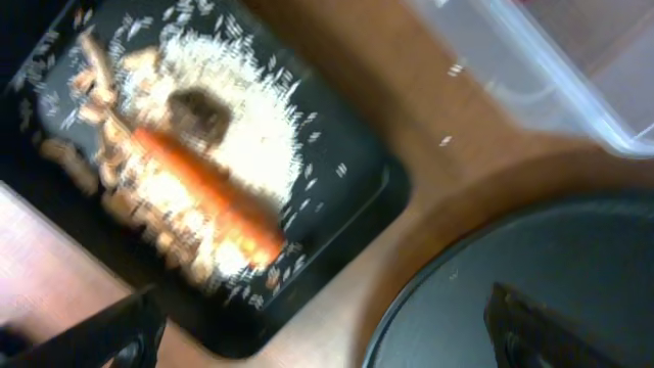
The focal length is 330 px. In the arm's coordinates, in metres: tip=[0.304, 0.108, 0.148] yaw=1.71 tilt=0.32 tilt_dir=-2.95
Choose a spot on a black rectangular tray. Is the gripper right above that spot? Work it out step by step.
Black rectangular tray: pixel (360, 198)
Going straight down, the gripper lands at: (331, 201)
Error right in the picture: about 0.022 m
Error up in the picture: about 0.003 m
Picture right, in the arm's axes = (cos(yaw), sin(yaw)) = (cos(1.71), sin(1.71)) = (-0.139, 0.990)
Picture up, in the arm's axes = (-sin(yaw), cos(yaw)) = (-0.990, -0.139)
Move = error right * picture right + error up * picture up = 0.022 * (-0.139, 0.990) + 0.003 * (-0.990, -0.139) = (-0.006, 0.021) m
New position = tip + move = (0.304, 0.108) + (-0.006, 0.021) = (0.298, 0.129) m
Length of the move = sqrt((-0.006)^2 + 0.021^2) = 0.022 m
Lined up (within 0.02 m)? 0.022 >= 0.02, so no
